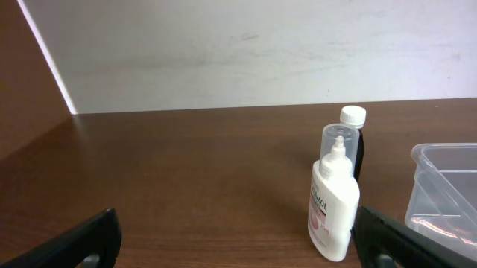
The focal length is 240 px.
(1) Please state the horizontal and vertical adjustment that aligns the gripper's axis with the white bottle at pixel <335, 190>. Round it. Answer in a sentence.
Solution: You'd move 9 centimeters right and 7 centimeters down.
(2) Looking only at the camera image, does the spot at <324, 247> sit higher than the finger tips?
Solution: No.
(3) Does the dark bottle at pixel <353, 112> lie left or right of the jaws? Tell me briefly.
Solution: Going by the photo, right.
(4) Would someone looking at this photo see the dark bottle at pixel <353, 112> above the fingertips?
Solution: Yes.
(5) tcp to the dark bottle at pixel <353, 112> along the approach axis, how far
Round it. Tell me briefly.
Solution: 22 centimeters in the pointing direction.
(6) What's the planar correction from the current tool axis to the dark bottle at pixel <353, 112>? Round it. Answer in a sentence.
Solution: The gripper should go 14 centimeters right and 4 centimeters down.
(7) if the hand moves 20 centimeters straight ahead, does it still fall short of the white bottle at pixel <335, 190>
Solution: no
